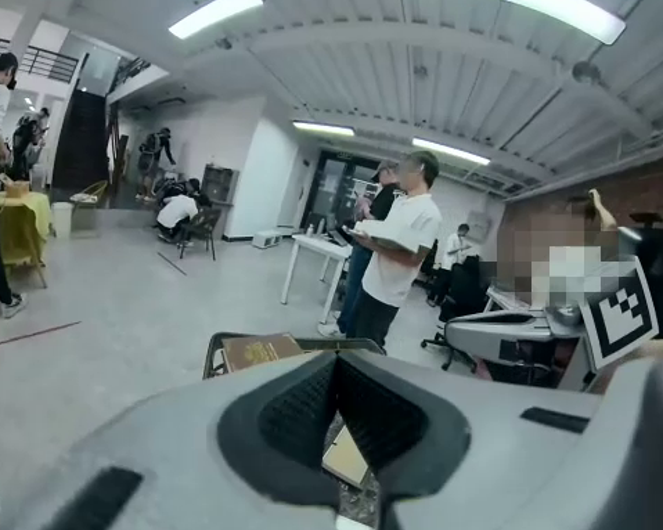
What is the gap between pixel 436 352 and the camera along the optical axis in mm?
2128

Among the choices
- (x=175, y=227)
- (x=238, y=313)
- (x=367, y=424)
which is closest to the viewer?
(x=367, y=424)

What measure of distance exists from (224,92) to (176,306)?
4219 mm

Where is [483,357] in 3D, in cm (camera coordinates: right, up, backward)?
(13.7, -8.7, -15.8)

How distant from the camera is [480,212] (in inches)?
158.28

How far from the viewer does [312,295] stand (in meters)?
2.667

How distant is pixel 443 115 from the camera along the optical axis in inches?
92.33

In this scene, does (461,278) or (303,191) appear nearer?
(461,278)

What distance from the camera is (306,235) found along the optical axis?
2157mm

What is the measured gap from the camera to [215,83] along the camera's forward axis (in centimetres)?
282.4

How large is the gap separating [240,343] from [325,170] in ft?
16.239

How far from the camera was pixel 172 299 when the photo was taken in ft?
5.365

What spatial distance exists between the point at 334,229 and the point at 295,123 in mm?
2443

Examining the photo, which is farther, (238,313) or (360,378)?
(238,313)

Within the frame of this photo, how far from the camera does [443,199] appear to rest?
13.888 feet

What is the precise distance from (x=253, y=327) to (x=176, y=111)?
559.8cm

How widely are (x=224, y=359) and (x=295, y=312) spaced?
1.691m

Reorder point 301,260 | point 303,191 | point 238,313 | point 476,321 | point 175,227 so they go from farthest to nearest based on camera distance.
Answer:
point 303,191 → point 301,260 → point 175,227 → point 238,313 → point 476,321

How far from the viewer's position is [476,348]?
164 mm

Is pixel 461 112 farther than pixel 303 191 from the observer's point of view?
No

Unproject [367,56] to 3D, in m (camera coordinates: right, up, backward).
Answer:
(0.394, 2.306, -1.670)

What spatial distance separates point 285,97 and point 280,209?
243.4 cm

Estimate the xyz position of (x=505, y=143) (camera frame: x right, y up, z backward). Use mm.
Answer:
(2646, 1803, -2301)
